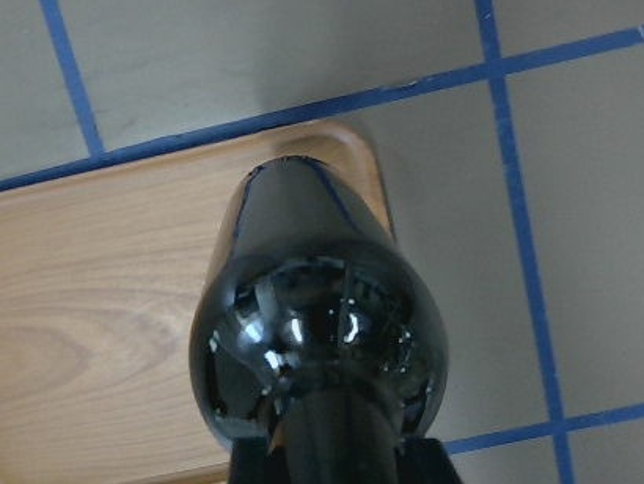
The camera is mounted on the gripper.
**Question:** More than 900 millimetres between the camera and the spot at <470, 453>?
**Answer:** nope

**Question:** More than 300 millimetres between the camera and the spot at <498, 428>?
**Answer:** yep

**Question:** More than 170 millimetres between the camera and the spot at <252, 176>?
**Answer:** yep

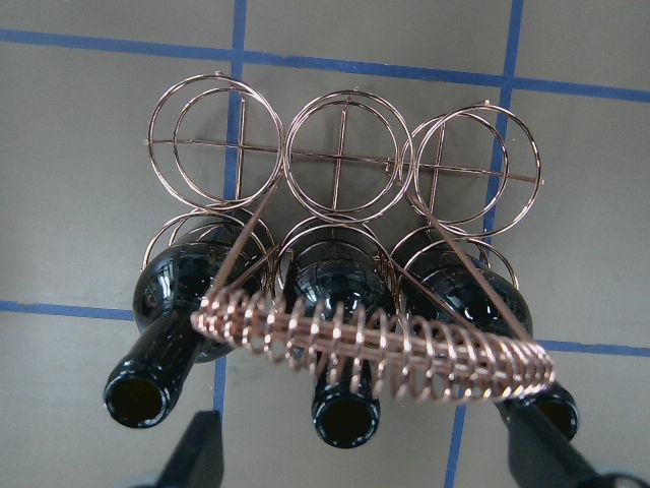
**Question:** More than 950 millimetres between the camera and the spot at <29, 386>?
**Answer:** nope

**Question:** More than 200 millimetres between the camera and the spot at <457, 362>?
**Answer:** nope

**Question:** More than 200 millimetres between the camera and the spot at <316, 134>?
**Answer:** yep

